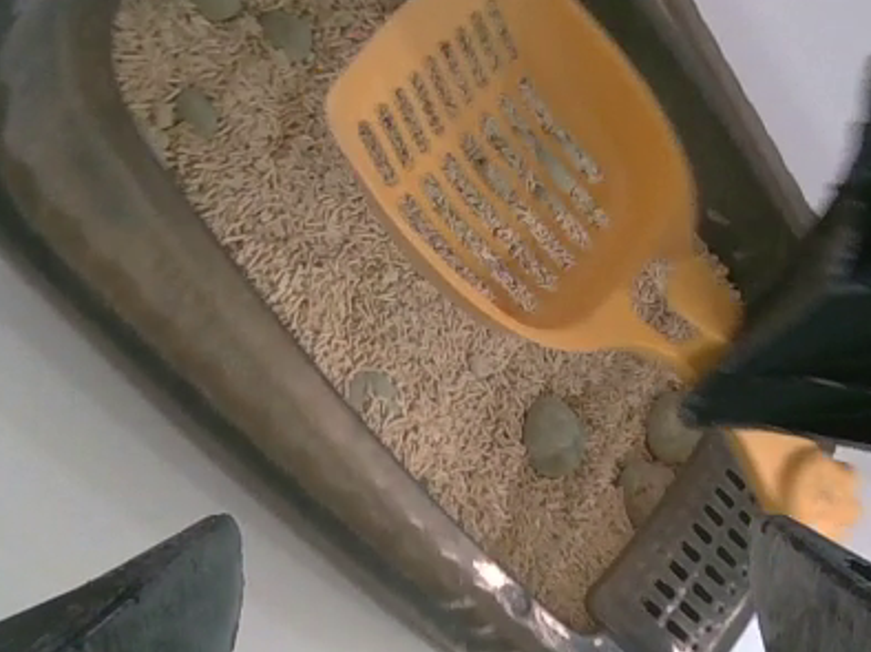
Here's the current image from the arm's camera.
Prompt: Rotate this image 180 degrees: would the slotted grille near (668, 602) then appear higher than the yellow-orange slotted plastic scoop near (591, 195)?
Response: yes

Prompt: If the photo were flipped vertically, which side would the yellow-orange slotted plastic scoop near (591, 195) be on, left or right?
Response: right

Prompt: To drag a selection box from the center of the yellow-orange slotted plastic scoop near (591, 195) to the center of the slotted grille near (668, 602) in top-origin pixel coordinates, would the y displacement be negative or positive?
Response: positive

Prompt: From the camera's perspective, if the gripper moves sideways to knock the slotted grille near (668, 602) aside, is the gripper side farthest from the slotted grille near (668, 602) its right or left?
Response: left

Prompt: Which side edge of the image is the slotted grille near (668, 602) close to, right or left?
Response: right

